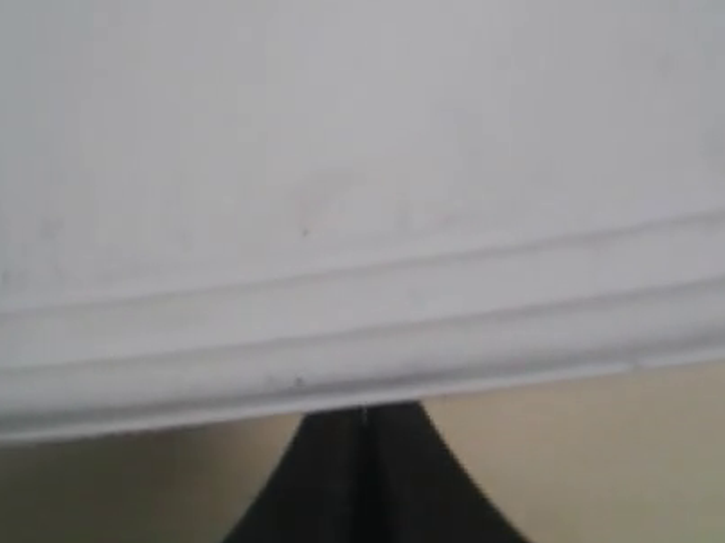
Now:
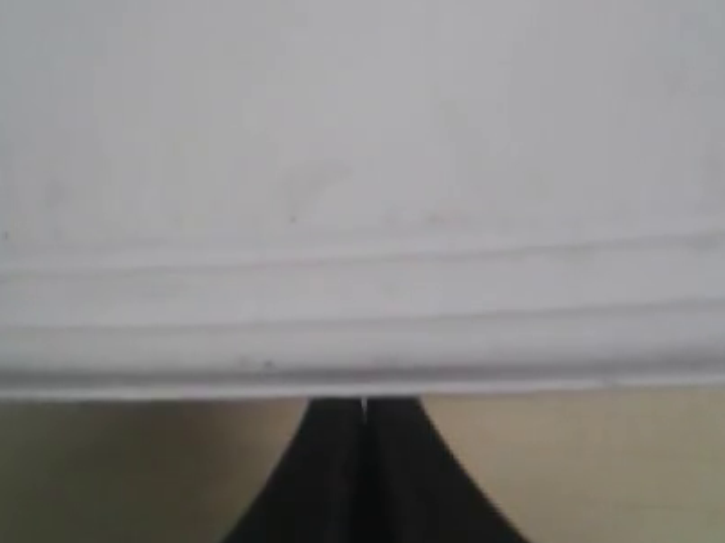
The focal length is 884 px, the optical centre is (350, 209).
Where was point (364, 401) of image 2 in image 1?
on the gripper
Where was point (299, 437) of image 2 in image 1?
on the gripper
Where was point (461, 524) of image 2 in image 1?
on the gripper
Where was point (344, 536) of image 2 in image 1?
on the gripper
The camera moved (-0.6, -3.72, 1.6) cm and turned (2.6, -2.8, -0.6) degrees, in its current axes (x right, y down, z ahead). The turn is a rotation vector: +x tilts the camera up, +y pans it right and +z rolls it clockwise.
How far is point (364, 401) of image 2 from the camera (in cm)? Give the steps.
In image 1: it moves with the camera, so can't triangulate
Depth: about 11.2 cm
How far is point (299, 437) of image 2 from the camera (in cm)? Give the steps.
In image 1: it moves with the camera, so can't triangulate
Depth: about 10.1 cm
